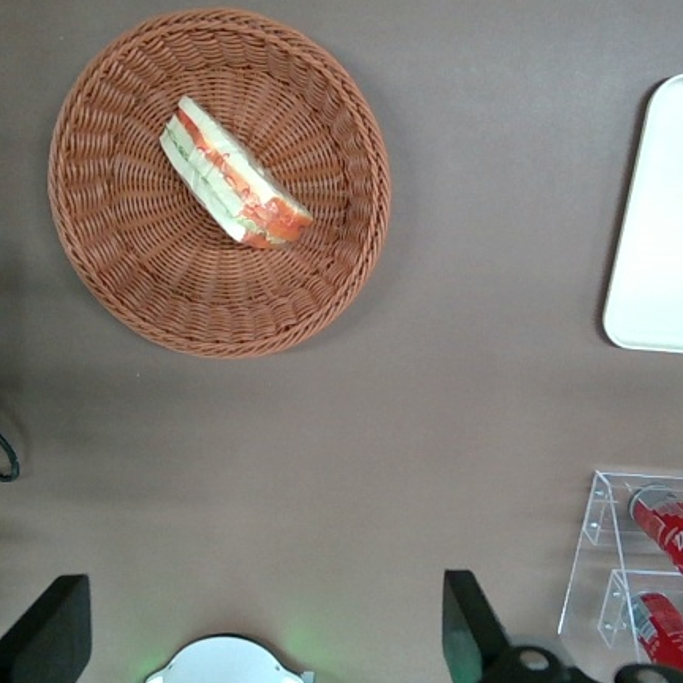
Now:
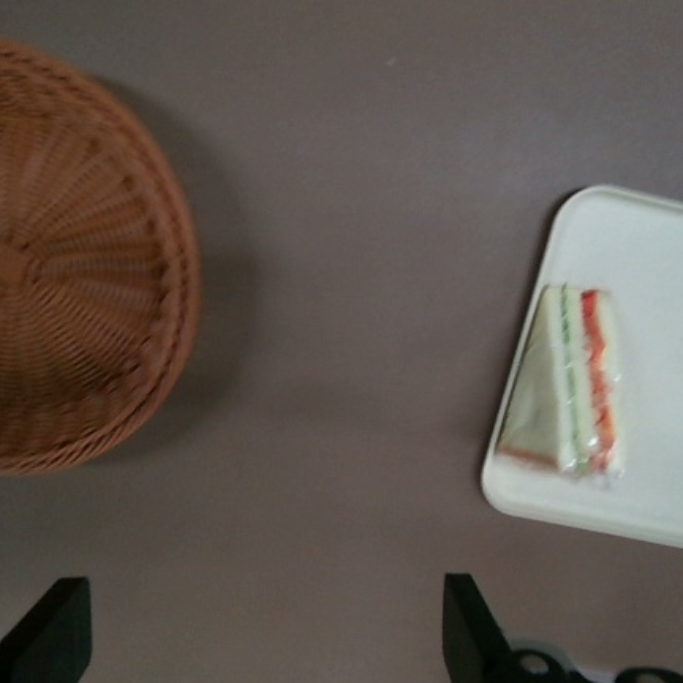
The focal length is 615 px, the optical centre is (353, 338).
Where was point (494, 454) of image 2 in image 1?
[611, 300]
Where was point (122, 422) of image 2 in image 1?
[333, 305]
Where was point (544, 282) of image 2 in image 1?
[642, 157]
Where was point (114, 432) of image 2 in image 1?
[328, 313]
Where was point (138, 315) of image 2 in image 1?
[327, 222]
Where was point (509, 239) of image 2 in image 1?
[612, 126]
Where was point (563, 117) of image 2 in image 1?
[649, 20]
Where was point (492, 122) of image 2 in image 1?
[592, 31]
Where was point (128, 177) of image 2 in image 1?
[316, 109]
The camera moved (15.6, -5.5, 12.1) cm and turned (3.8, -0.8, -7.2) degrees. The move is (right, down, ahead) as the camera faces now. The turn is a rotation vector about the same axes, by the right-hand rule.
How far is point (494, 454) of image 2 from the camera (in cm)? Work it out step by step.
Match in image 1: (611, 300)
Lens distortion: small
Without the rotation = (611, 300) rotated by (-3.8, 0.8, 7.2) degrees = (621, 374)
Shift in x = 621 - 494 = 127 px
Pixels from centre = 621 - 353 = 268 px
Depth = (focal length * move right - pixels from centre * move ahead) / shift = (615 * 15.6 - 268 * 12.1) / 127 = (9594 - 3242.8) / 127 = 6351.2 / 127 = 50.0 cm
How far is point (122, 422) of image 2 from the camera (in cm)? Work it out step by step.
Match in image 1: (333, 305)
Lens distortion: small
Without the rotation = (333, 305) rotated by (-3.8, 0.8, 7.2) degrees = (343, 344)
Shift in x = 343 - 122 = 221 px
Pixels from centre = 343 - 353 = -10 px
Depth = (focal length * move right - pixels from centre * move ahead) / shift = (615 * 15.6 - (-10) * 12.1) / 221 = (9594 - (-121)) / 221 = 9715 / 221 = 44.0 cm
